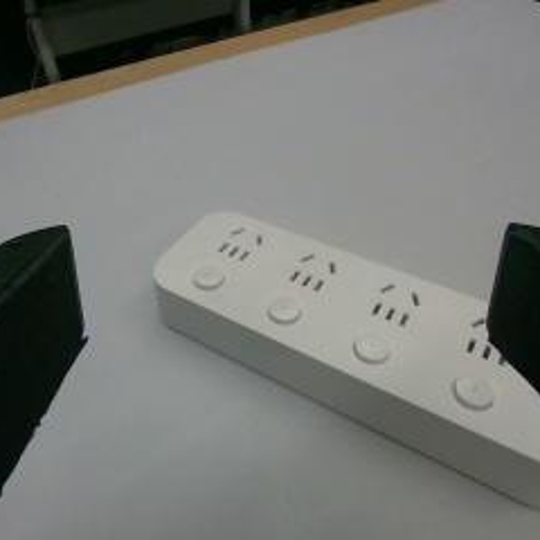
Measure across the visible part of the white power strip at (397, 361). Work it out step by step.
Real size ≈ 7.3 cm
Edges: (367, 424), (436, 284)
Size in pixels = √((436 - 367)² + (424 - 284)²) = 156 px
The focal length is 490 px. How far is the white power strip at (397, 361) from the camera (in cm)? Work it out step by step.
Distance from the camera = focal length × real size / size in pixels = 490 × 7.3 / 156 = 22.9 cm
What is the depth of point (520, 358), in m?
0.092
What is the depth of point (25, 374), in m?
0.078
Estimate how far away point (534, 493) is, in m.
0.182
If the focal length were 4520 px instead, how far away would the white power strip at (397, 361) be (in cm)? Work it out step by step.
Distance from the camera = focal length × real size / size in pixels = 4520 × 7.3 / 156 = 211.5 cm
